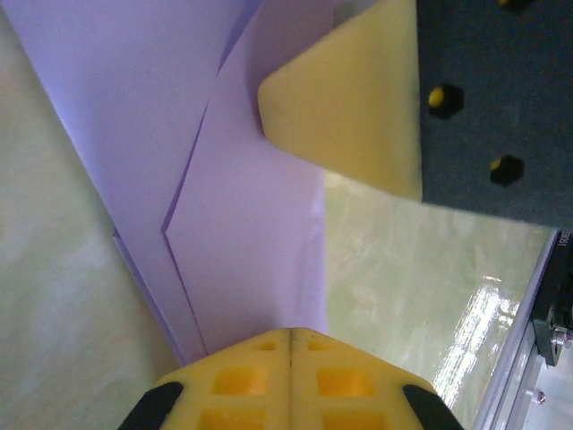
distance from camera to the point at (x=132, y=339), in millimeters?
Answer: About 70 millimeters
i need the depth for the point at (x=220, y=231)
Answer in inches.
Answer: About 3.2 inches
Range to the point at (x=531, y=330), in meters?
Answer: About 0.269 meters
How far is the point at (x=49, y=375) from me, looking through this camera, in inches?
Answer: About 2.4 inches
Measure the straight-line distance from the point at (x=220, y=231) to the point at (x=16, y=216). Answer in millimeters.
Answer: About 38 millimeters
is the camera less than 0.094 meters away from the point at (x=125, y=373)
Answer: Yes
